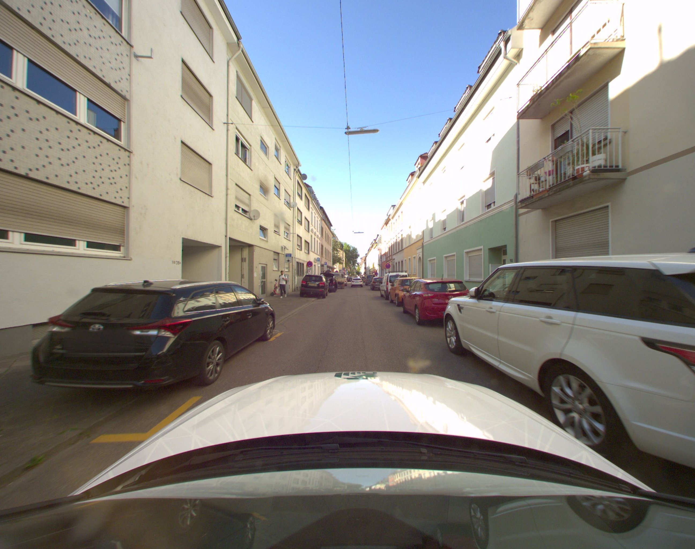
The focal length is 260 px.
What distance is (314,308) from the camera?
12724 millimetres

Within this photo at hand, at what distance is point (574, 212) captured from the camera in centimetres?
712

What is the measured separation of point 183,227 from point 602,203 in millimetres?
12267

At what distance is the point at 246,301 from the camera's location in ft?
17.0

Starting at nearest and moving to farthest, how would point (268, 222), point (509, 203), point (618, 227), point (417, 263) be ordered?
point (618, 227) < point (509, 203) < point (268, 222) < point (417, 263)

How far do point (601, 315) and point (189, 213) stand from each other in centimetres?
1101

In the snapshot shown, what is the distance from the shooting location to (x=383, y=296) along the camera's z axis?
795 inches

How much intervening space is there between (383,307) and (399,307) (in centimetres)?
80

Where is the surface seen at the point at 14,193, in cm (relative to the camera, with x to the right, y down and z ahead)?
(-603, -140, 464)

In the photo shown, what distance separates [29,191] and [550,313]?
8.58 metres

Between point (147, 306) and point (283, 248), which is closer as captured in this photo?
point (147, 306)

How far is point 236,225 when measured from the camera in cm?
1306

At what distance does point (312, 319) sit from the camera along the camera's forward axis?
9376 mm

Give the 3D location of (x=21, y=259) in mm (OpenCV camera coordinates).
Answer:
(-5900, -235, 4636)

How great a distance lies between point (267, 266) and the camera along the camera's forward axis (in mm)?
17807

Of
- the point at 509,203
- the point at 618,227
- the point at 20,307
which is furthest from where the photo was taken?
the point at 509,203

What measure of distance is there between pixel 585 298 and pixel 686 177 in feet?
16.6

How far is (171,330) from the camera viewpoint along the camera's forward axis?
125 inches

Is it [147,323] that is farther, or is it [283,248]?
[283,248]

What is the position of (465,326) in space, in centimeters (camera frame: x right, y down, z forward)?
(196, 91, 448)

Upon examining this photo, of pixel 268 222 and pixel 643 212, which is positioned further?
pixel 268 222

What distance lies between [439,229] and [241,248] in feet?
43.8

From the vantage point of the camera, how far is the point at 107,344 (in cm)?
292
